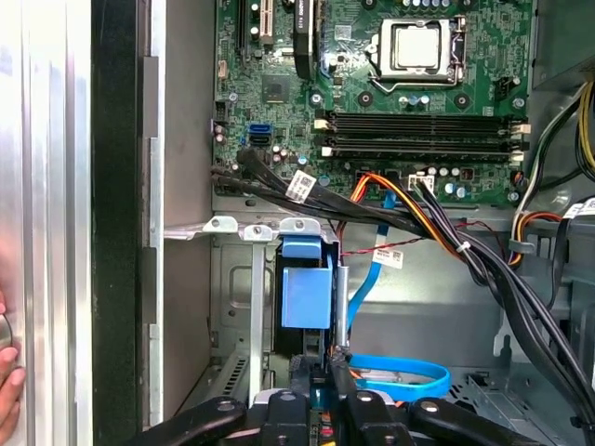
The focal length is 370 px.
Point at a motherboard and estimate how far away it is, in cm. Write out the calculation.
Position in the image: (405, 90)
Edges: (215, 96), (526, 103)
Size in pixels = sqrt((526 - 215)**2 + (103 - 96)**2) = 311 px
Actual size ~ 24.2 cm
Distance from the camera = focal length * actual size / size in pixels = 370 * 24.2 / 311 = 28.8 cm
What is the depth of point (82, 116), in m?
0.318
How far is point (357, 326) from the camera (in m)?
0.318
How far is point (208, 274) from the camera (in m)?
0.310
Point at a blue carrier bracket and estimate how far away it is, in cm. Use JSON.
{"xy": [434, 389], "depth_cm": 16.3}
